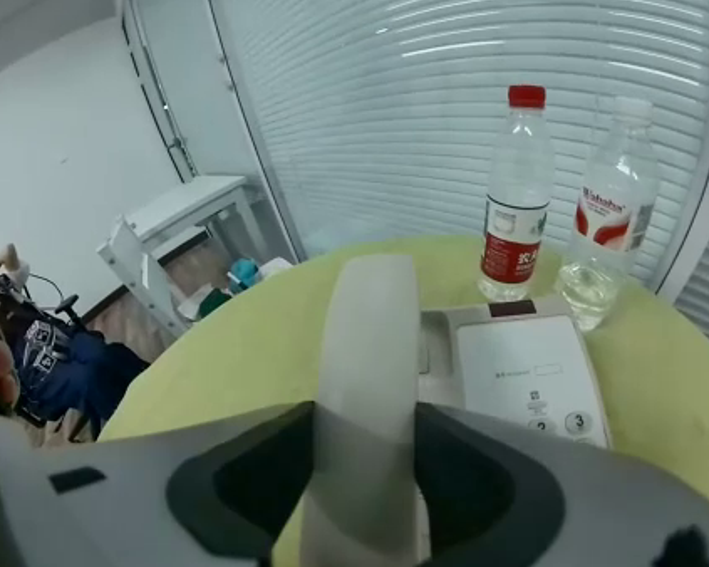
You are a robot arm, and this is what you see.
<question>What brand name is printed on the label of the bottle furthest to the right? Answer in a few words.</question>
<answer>Wahaha</answer>
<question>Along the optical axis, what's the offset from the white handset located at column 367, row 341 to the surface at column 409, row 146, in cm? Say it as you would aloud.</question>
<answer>Thirty-three centimetres</answer>
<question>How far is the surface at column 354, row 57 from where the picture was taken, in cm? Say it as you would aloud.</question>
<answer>Thirty-nine centimetres</answer>
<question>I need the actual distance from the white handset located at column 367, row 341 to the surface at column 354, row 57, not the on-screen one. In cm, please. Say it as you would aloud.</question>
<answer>Fifty-four centimetres</answer>
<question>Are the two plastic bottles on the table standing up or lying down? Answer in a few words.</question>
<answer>standing upright</answer>
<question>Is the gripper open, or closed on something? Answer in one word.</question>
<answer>closed</answer>
